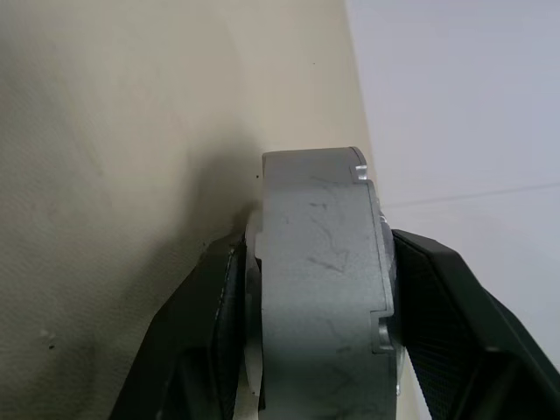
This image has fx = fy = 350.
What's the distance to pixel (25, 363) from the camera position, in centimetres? Roughly 6.0 centimetres
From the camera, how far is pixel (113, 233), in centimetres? Roughly 7.7 centimetres
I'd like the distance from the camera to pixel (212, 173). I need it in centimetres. Roughly 11.1 centimetres
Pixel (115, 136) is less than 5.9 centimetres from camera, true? No
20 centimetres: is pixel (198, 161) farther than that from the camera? No
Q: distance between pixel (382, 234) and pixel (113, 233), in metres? Roughly 0.062 metres
